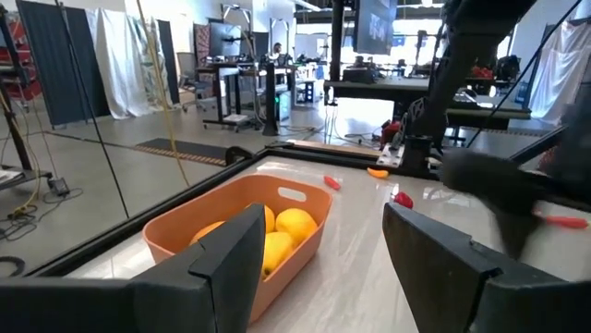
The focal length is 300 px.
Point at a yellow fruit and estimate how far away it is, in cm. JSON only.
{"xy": [294, 221], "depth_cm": 38.7}
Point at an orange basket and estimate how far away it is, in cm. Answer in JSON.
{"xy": [186, 220], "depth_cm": 35.8}
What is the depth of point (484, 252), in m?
0.069
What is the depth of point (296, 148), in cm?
83.2
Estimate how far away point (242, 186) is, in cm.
44.2
